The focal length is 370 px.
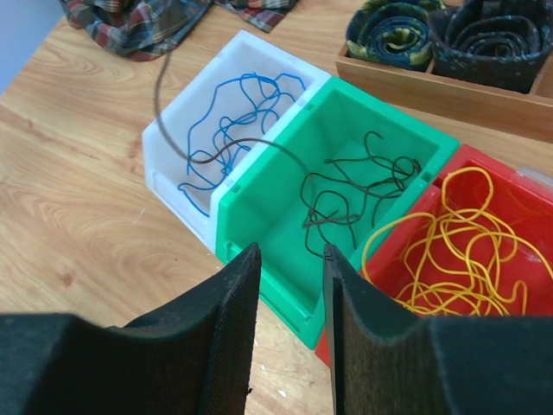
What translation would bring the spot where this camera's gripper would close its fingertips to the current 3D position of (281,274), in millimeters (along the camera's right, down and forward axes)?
(-2, 40, 179)

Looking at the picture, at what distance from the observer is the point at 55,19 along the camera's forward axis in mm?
680

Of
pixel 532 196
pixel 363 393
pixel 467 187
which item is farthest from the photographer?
pixel 467 187

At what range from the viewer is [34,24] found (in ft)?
2.170

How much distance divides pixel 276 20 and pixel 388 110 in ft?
0.870

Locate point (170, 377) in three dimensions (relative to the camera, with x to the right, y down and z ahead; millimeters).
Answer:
(-15, 24, 54)

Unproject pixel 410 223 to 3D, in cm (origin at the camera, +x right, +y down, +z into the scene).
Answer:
(8.9, 1.1, 23.8)

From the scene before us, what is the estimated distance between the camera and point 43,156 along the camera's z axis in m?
0.526

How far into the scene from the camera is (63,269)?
1.432 feet

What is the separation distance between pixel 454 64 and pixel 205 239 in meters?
0.256

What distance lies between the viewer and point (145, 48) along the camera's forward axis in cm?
52.2

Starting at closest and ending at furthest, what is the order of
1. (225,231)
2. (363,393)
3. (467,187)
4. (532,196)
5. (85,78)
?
(363,393) < (532,196) < (467,187) < (225,231) < (85,78)

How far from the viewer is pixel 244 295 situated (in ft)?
0.338

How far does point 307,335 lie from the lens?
10.71 inches

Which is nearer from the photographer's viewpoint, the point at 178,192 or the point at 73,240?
the point at 178,192

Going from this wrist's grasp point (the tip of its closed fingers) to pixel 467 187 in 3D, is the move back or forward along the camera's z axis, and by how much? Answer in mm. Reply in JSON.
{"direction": "forward", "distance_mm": 97}

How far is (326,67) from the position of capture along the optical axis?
41.4 centimetres

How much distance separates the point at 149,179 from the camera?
38.8 cm

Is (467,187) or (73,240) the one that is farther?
(73,240)

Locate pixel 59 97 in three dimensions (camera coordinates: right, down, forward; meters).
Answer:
(-0.315, -0.161, 0.566)

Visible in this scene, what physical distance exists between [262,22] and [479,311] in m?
0.412

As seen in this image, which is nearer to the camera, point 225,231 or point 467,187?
point 467,187

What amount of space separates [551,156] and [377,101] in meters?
0.160

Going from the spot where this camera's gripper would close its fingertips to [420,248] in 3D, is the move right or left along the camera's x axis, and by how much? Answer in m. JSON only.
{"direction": "right", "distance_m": 0.097}

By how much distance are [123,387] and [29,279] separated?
486 mm

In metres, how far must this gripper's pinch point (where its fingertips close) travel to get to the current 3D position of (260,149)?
0.169

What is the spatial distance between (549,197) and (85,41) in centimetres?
65.4
